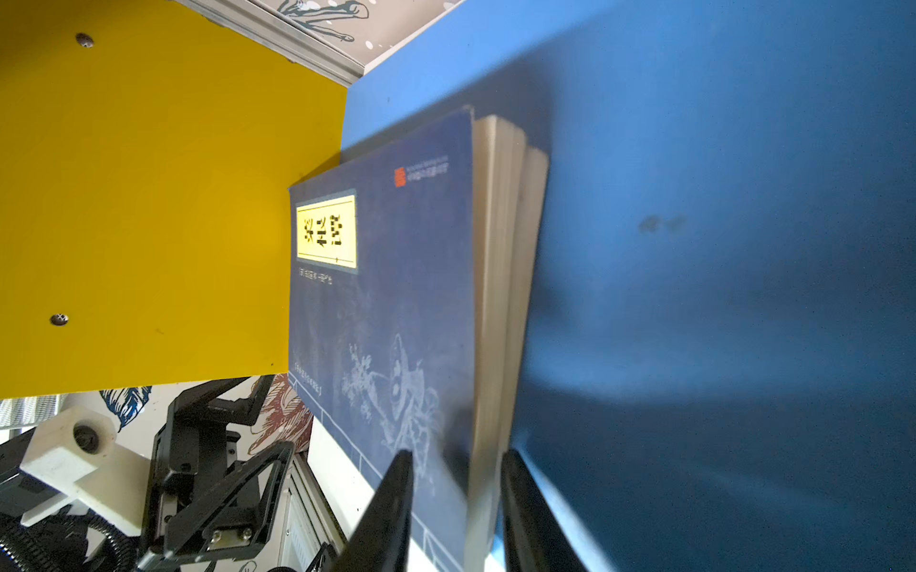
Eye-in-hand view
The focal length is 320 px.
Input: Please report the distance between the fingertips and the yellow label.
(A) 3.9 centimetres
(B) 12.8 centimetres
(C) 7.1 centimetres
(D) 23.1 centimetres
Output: (B)
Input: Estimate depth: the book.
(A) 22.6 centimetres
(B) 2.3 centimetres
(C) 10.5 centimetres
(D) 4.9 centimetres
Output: (C)
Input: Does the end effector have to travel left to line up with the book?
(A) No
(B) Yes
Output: (B)
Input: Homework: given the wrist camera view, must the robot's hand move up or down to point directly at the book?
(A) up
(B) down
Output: (A)
